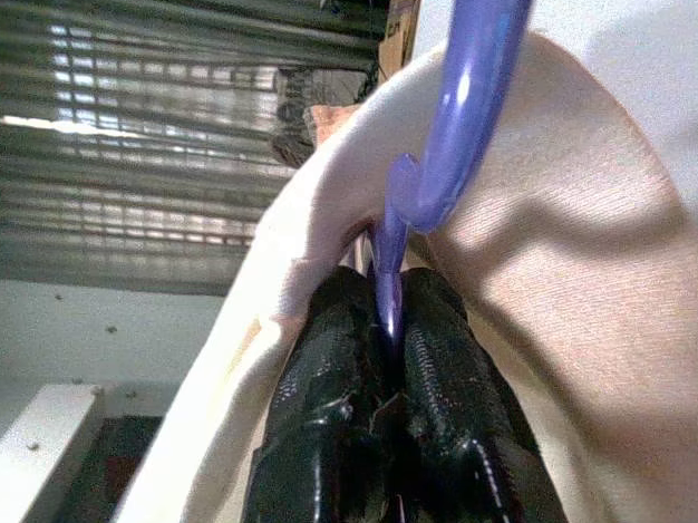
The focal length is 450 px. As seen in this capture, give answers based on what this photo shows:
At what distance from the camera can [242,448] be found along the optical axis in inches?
3.59

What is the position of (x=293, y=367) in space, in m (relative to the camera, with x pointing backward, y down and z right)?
(-0.071, 0.017, -0.009)

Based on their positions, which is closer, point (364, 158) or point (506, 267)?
point (364, 158)

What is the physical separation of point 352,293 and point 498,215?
0.035m

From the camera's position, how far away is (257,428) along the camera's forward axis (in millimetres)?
90

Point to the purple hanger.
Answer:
[449,126]

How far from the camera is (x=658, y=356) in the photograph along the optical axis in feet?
0.286

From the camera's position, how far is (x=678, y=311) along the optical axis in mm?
84

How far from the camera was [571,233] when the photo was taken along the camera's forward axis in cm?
8.8

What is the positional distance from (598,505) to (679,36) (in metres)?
0.172

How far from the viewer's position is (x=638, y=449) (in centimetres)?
9.2

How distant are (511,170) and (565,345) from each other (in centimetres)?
4.0

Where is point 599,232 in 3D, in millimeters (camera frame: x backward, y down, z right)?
(-86, -6, 48)

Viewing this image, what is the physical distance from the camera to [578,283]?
92 millimetres

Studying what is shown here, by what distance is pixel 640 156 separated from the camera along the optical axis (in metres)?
0.079

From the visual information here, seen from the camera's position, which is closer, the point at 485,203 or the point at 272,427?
the point at 272,427

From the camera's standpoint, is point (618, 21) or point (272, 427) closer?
point (272, 427)
